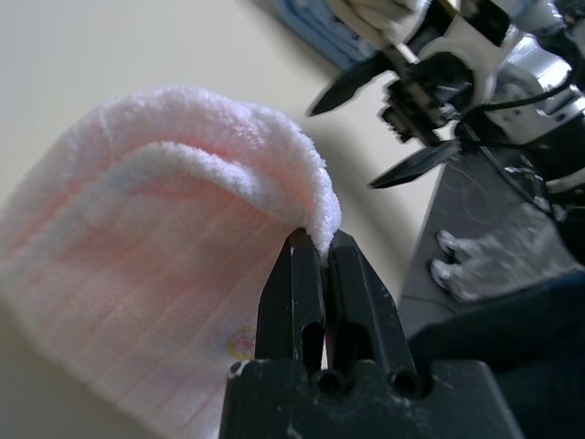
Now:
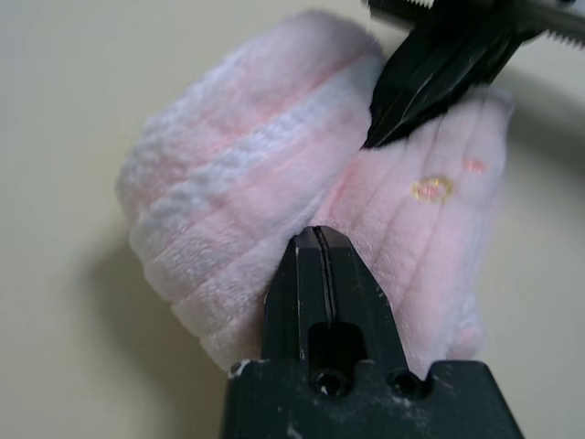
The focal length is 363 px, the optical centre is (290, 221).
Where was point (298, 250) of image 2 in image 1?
on the gripper
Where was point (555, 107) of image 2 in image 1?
[366, 226]
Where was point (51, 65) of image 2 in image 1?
[20, 93]
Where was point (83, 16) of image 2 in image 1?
[56, 57]
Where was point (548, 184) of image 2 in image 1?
hidden
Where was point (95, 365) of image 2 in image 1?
[15, 337]
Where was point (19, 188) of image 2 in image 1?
out of view
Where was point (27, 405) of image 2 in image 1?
out of view
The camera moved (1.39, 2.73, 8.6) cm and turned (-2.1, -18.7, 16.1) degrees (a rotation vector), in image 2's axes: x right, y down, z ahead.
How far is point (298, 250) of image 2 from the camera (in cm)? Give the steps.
Match in image 1: it moves with the camera, so can't triangulate
Estimated depth ≈ 10.1 cm
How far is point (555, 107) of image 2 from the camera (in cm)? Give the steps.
Match in image 1: (366, 226)
Lens distortion: small
With the camera's turn undone = (366, 226) rotated by (2.1, 18.7, -16.1) degrees = (499, 170)
Parallax in y = 170 − 107 = 63 px
Pixels from centre = 170 − 221 = -51 px
Depth = (focal length × move down − pixels from centre × move ahead) ÷ parallax = (363 × 2.73 − (-51) × 8.6) ÷ 63 = (990.99 − (-438.6)) ÷ 63 = 1429.59 ÷ 63 = 22.7 cm
